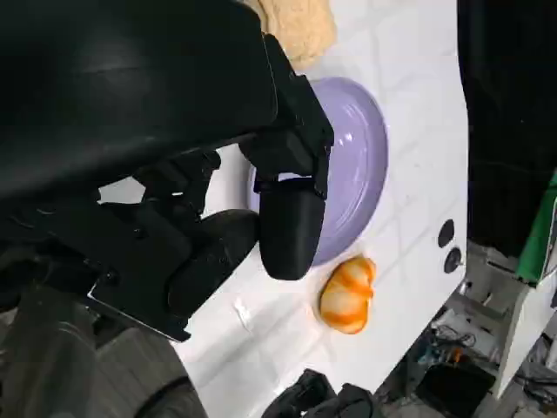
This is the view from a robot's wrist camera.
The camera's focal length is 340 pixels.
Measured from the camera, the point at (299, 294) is 0.416 m away.
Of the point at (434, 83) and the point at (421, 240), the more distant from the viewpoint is the point at (421, 240).
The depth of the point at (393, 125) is 0.441 m.
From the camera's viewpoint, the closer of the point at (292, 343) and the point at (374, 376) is the point at (292, 343).
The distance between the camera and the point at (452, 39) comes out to 0.472 m.
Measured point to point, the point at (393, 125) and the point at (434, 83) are 0.102 m apart.
